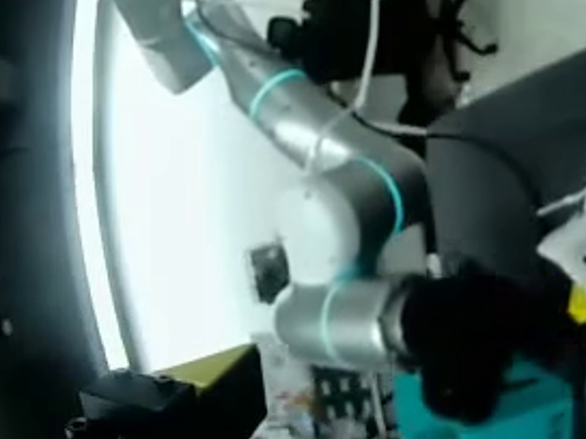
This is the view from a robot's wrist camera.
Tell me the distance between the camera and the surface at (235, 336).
3.31 metres
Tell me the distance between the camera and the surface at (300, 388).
3.08 metres
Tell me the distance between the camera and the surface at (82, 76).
2.84 metres
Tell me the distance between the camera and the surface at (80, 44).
2.79 metres
